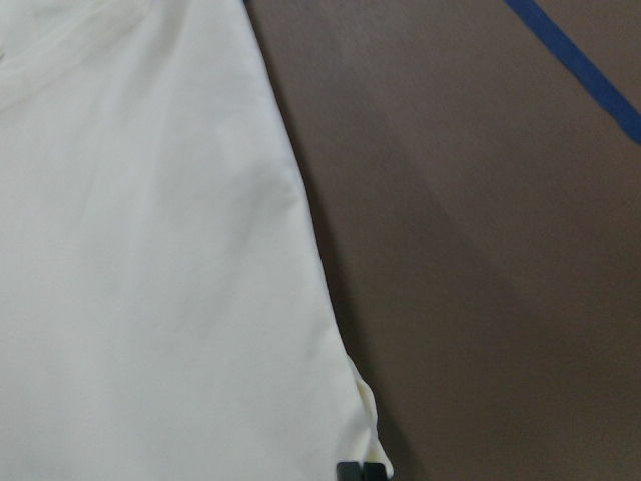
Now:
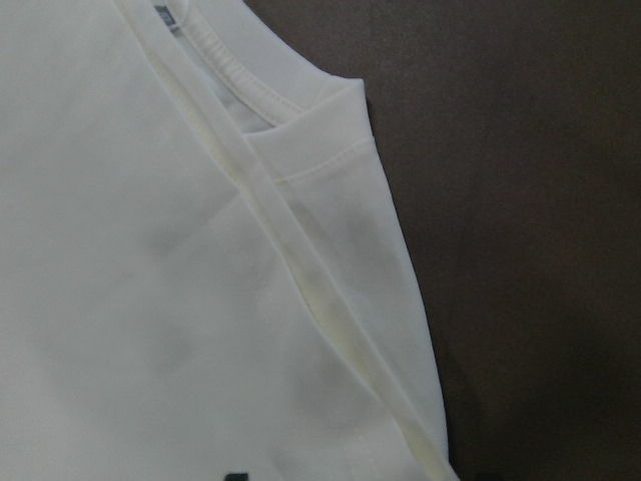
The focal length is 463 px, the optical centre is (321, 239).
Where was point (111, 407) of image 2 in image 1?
out of view
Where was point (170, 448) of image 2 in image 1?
out of view
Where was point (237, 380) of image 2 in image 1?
out of view
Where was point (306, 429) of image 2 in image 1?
out of view
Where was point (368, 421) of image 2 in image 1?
out of view
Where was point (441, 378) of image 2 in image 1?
out of view
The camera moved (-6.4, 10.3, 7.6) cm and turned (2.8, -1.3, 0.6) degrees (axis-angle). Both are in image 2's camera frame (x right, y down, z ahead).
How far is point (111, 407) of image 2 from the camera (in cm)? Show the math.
Same point in image 1: out of view, so can't triangulate
Depth ≈ 18.4 cm
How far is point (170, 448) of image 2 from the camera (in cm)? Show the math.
Same point in image 1: out of view, so can't triangulate
Depth ≈ 17.4 cm
